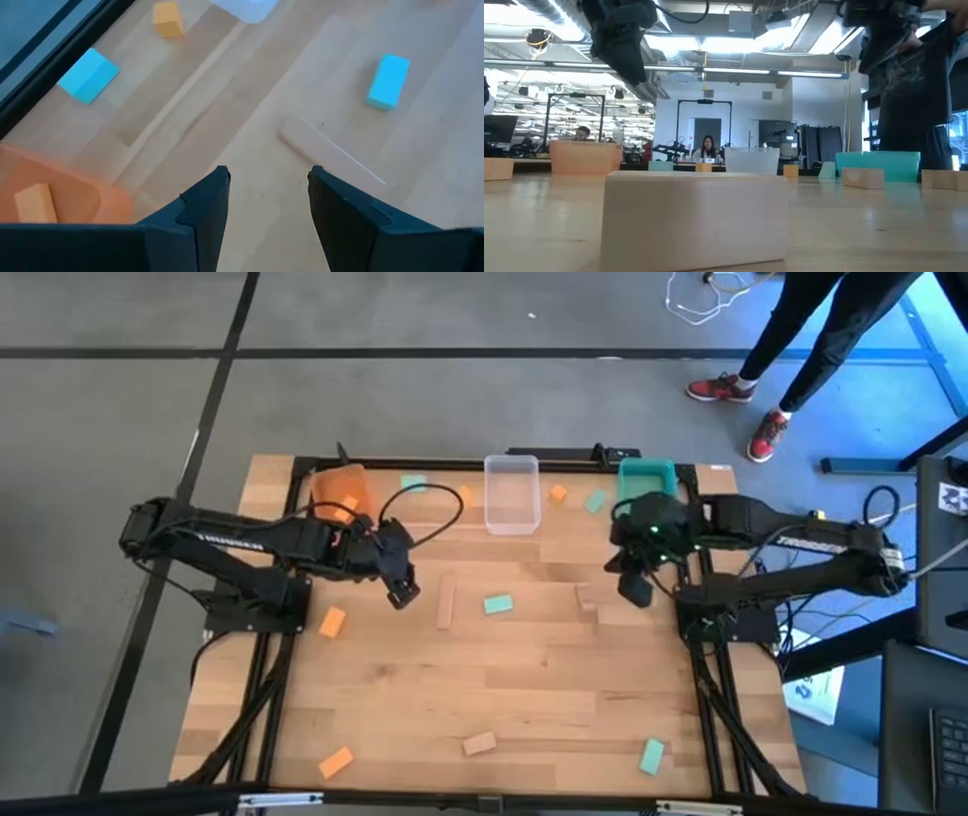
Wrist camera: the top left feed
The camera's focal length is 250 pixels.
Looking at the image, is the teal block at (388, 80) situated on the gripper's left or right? Right, that's it.
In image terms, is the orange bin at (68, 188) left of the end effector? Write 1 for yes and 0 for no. 1
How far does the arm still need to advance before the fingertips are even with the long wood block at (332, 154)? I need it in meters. Around 0.154 meters to go.
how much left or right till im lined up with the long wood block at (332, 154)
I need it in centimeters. 8.8 centimeters to the right to line up with the long wood block at (332, 154).
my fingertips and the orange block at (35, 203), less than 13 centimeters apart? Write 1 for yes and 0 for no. 0
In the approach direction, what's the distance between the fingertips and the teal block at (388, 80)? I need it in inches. The teal block at (388, 80) is 7.2 inches ahead.
